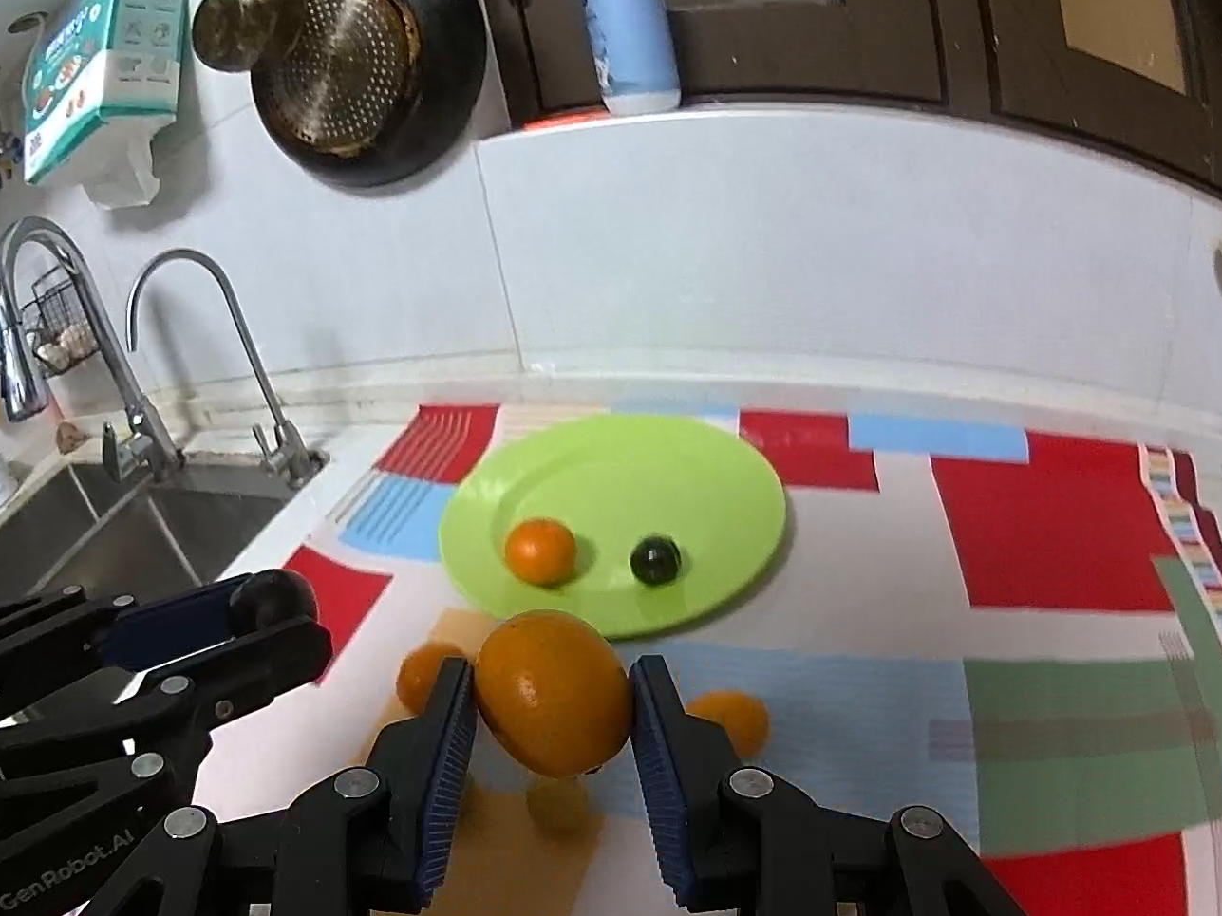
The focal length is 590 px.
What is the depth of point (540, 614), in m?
0.113
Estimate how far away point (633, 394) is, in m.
0.463
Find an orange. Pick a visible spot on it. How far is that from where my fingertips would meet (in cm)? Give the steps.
Where the fingertips would meet: pixel (557, 676), depth ≈ 12.9 cm
Orange: pixel (554, 691), depth ≈ 10.1 cm
Forward = object depth - fingertip depth = 10.1 - 12.9 = -2.8 cm
Right of the fingertips ≈ -0.1 cm
Down from the fingertips ≈ -0.5 cm
Total distance = sqrt(forward^2 + right^2 + down^2) = sqrt((-2.8)^2 + (-0.1)^2 + (-0.5)^2) = 2.8 cm
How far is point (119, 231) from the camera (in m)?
0.536
